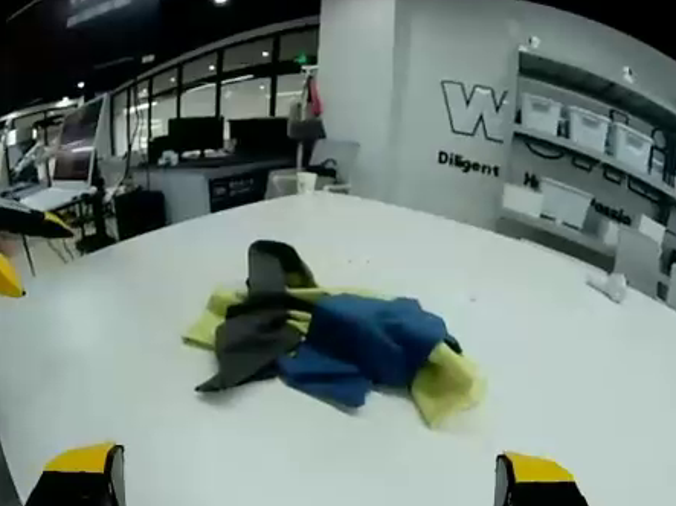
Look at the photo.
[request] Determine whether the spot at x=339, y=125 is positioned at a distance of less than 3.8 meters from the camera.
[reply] yes
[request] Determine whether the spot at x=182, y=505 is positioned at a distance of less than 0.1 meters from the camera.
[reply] no
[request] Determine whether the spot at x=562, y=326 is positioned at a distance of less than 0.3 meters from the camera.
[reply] no
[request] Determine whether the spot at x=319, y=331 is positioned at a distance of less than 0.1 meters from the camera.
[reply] no
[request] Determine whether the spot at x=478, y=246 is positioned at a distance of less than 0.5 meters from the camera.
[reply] no
